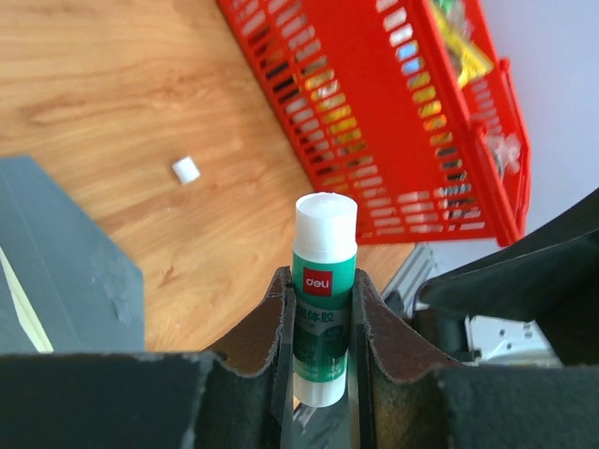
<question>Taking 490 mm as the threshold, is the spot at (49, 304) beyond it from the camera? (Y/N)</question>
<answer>N</answer>
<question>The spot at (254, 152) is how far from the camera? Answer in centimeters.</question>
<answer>Somewhere near 49.1 cm.</answer>
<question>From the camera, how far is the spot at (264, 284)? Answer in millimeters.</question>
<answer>About 458 mm from the camera.</answer>
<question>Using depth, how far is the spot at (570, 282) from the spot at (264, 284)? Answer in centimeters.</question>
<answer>Approximately 32.6 cm.</answer>
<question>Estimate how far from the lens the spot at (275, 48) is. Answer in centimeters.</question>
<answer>The depth is 47.7 cm.</answer>
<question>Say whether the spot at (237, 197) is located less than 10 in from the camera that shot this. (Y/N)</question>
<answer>N</answer>
